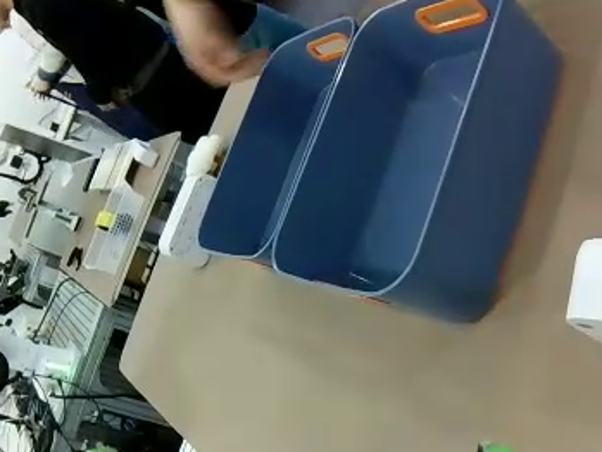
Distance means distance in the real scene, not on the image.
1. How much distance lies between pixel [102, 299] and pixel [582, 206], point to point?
176.5 cm
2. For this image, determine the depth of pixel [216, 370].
76.8 cm
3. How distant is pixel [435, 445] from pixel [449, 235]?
16.0 cm
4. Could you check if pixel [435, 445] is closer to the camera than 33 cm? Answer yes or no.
No
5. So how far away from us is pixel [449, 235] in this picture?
41.6 cm
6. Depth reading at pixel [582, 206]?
42.0 cm
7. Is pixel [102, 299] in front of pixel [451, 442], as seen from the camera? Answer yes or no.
No
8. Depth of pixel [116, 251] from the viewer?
195.9 cm
